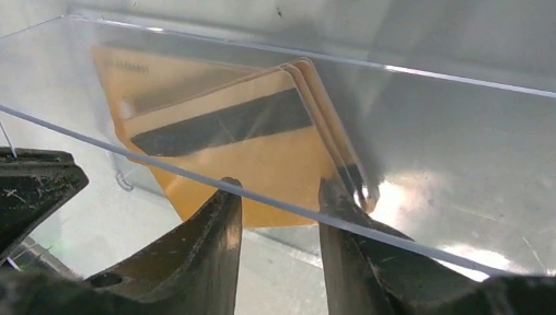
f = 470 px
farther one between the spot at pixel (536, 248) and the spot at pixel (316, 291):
spot at pixel (316, 291)
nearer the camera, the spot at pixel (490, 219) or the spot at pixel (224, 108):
spot at pixel (490, 219)
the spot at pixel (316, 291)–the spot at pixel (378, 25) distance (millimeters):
123
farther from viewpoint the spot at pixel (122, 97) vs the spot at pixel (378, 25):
spot at pixel (122, 97)
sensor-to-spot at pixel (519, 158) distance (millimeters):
121
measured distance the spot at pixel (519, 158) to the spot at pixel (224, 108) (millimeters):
89
